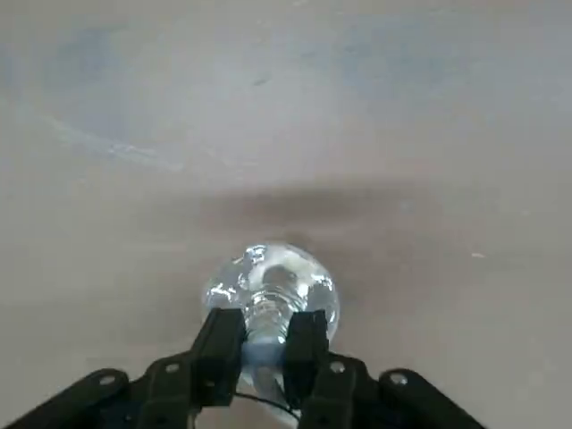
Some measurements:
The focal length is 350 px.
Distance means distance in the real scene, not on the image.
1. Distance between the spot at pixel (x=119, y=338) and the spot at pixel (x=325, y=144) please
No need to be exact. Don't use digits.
two hundred thirty-six millimetres
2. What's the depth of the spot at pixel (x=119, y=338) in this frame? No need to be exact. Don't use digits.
two hundred ninety-one millimetres
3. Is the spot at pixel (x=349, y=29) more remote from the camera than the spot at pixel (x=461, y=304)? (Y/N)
N
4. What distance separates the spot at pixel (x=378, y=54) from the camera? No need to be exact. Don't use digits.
two hundred fifty-four millimetres
